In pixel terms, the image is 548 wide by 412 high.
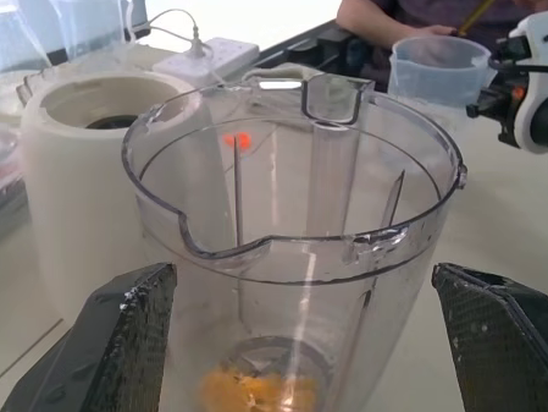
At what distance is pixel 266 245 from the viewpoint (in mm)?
132

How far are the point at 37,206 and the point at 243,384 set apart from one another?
16.0 centimetres

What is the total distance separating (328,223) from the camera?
26.8 centimetres

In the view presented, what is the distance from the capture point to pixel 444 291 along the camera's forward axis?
9.8 cm

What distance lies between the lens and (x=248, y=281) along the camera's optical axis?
5.67 inches

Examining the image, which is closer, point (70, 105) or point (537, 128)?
point (70, 105)

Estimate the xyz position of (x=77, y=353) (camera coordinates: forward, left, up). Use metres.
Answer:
(0.063, 0.027, -0.020)

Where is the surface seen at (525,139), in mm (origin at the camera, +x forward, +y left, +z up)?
(407, -208, 54)

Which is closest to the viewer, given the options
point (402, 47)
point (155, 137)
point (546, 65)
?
point (155, 137)

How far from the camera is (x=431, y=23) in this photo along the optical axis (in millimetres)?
1086

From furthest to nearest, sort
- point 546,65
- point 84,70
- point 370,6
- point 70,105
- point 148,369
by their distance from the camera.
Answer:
1. point 370,6
2. point 84,70
3. point 546,65
4. point 70,105
5. point 148,369

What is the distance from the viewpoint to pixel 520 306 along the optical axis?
0.074m

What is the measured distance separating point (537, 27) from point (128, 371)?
1.448 ft

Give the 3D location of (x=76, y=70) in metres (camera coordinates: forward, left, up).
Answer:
(0.701, 0.289, 0.197)

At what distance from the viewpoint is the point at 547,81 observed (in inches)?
15.41

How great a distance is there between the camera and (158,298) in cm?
8.9

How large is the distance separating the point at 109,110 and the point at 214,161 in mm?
111

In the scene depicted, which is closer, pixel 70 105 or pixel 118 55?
pixel 70 105

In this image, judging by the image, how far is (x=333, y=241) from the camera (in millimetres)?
133

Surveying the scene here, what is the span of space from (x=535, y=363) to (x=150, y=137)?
17.3 centimetres

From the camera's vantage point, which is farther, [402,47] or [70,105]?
[402,47]

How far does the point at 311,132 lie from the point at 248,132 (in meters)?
0.032
